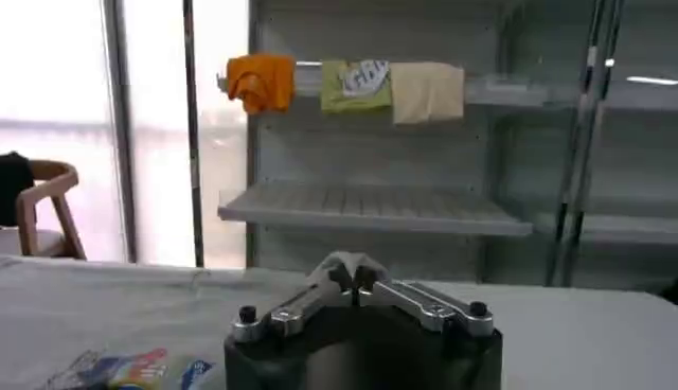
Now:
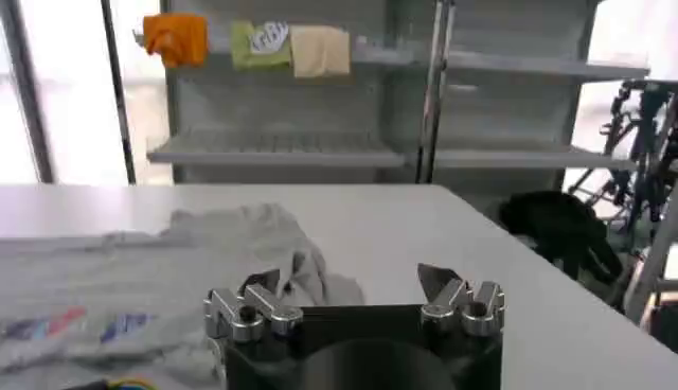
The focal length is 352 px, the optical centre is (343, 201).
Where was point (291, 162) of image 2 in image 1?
[383, 226]
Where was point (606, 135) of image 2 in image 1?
out of view
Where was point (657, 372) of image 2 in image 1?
out of view
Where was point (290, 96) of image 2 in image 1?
[381, 146]
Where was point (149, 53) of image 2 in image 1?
[231, 98]
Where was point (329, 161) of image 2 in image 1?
[431, 227]
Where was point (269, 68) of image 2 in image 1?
[363, 113]
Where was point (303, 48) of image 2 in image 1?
[406, 88]
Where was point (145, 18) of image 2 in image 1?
[229, 60]
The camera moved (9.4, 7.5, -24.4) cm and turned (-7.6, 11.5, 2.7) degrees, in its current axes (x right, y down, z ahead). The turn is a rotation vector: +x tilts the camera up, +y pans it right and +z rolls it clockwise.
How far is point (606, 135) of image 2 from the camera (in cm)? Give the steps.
Same point in image 1: out of view, so can't triangulate
Depth by eye ≈ 183.6 cm
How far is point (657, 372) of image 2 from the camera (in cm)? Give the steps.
Same point in image 1: out of view, so can't triangulate
Depth by eye ≈ 29.7 cm
